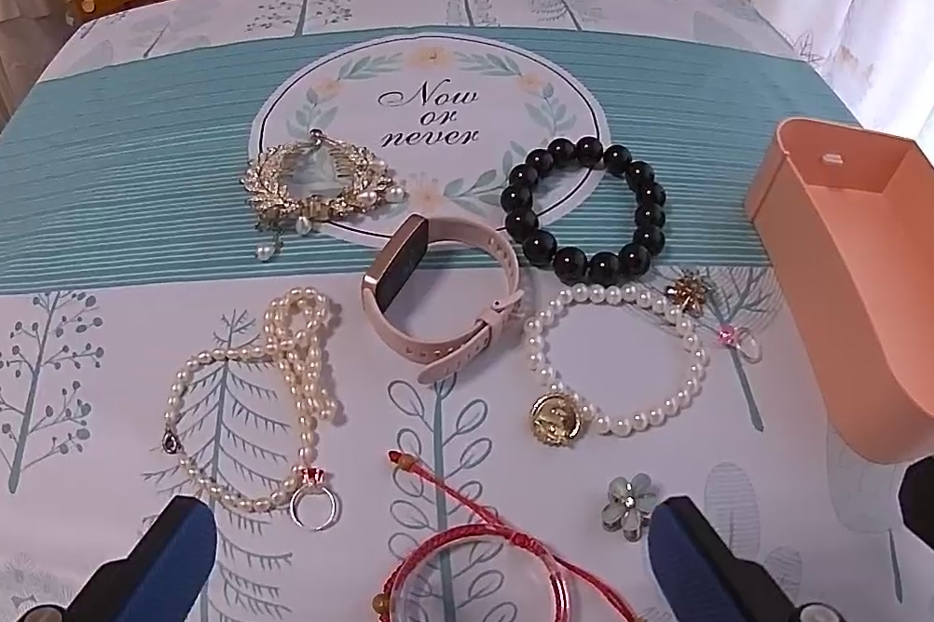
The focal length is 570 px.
Toward the pink tray at pixel (922, 358), how far does the pale pink smartwatch at pixel (404, 253) need to go in each camera direction: left/right, up/down, forward/back? In cm, please. right by 26.9 centimetres, down by 4.6 centimetres and back by 1.2 centimetres
Do you think the pale pink smartwatch is narrow enough for the gripper fingers if they open to 3 centimetres? True or false? false
